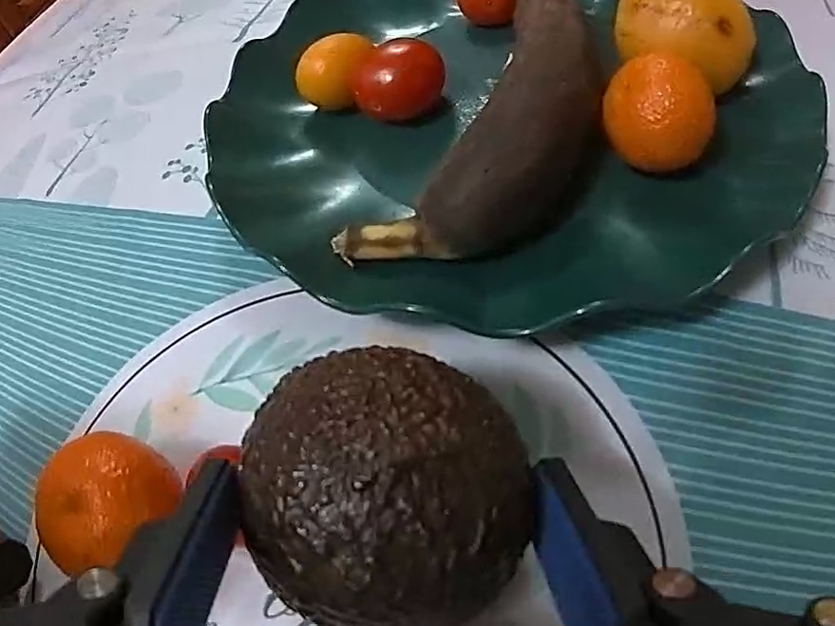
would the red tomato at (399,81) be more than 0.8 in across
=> Yes.
